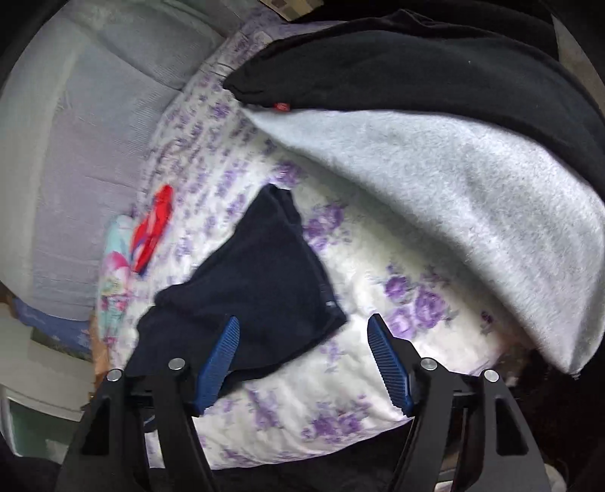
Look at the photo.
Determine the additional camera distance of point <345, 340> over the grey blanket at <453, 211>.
5.0cm.
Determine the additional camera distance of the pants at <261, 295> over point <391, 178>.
7.1cm.
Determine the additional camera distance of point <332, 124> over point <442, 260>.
6.8cm.
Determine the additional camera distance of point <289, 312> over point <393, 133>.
4.0cm.
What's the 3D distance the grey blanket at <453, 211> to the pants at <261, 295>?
15.9cm.
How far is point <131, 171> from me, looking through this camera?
70.6cm.
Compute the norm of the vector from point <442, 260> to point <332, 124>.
15.4cm.
